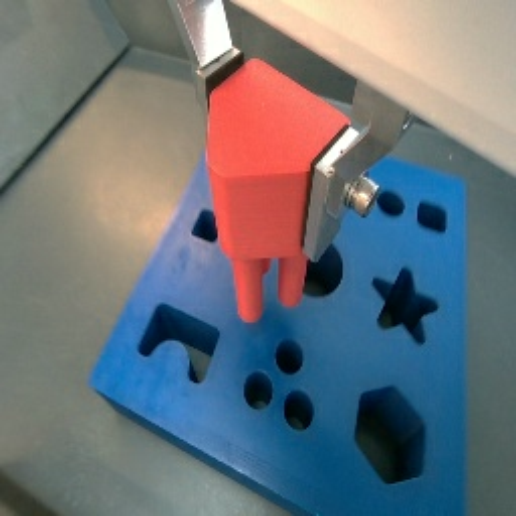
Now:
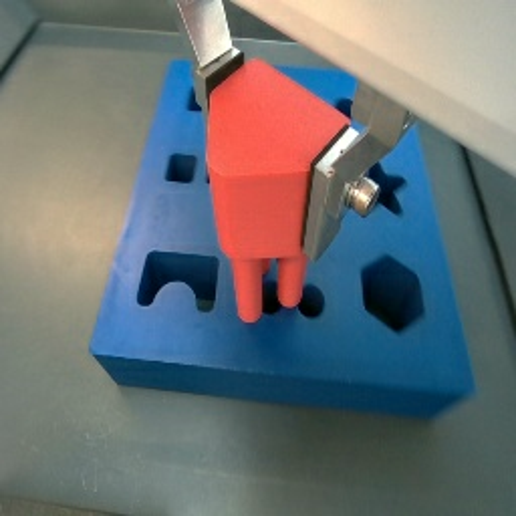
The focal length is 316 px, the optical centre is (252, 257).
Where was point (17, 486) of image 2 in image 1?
[17, 471]
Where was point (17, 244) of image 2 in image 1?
[67, 247]
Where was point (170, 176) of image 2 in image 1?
[196, 231]
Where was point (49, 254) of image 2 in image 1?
[89, 265]
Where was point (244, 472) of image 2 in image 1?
out of view
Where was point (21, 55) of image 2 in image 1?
[110, 73]
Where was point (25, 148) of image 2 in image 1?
[93, 159]
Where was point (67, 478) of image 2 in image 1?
[55, 482]
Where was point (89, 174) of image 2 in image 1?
[138, 198]
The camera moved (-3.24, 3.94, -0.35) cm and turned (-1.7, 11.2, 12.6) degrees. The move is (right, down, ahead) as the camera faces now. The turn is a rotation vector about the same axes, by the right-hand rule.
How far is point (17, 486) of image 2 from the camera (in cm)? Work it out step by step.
Match in image 1: (17, 471)
Lens distortion: small, but non-square pixels can throw off triangulation
Depth by eye ≈ 19.9 cm
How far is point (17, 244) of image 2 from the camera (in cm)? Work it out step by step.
Match in image 1: (67, 247)
Lens distortion: small
Corrected for the turn = (67, 247) rotated by (1.7, -11.2, -12.6) degrees = (-26, 290)
Shift in y = 290 − 244 = 46 px
Pixels from centre = 290 − 257 = 33 px
Depth = (focal length × move down − pixels from centre × move ahead) ÷ shift = (316 × 3.94 − 33 × (-0.35)) ÷ 46 = (1245.04 − (-11.55)) ÷ 46 = 1256.59 ÷ 46 = 27.3 cm
